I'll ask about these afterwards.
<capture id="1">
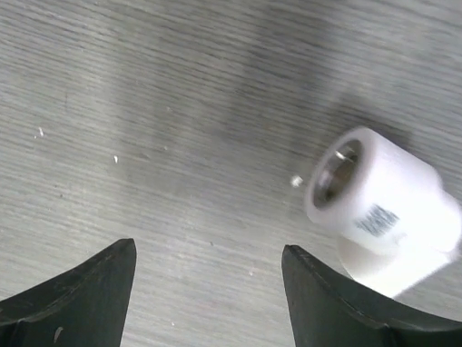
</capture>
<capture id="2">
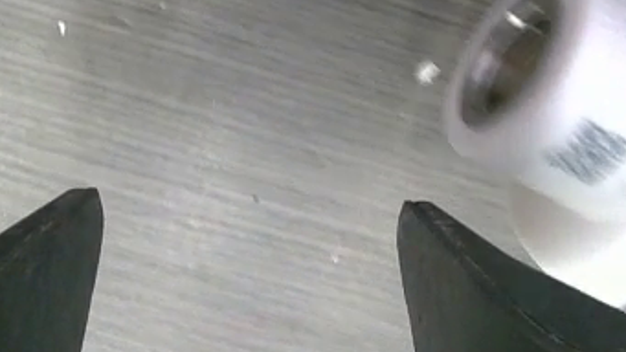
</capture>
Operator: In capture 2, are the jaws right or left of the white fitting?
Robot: Left
